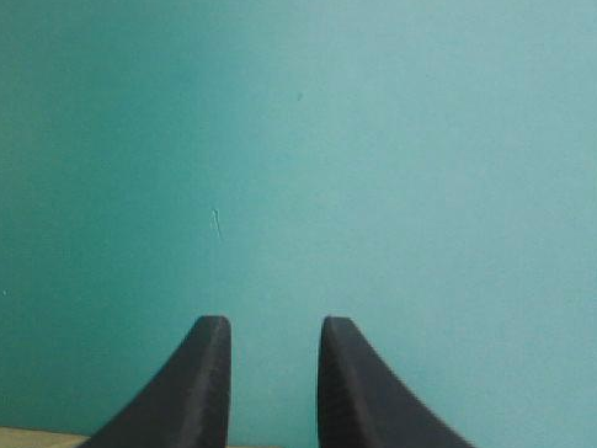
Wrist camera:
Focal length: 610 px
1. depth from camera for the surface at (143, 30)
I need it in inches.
16 inches.
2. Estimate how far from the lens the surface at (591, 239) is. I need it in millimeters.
339 millimeters.
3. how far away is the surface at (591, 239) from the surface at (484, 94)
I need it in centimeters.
10 centimeters.
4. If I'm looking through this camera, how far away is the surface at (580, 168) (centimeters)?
35 centimeters.
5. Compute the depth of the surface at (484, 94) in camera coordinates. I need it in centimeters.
37 centimeters.
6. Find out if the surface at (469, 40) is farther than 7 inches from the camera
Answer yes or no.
Yes.
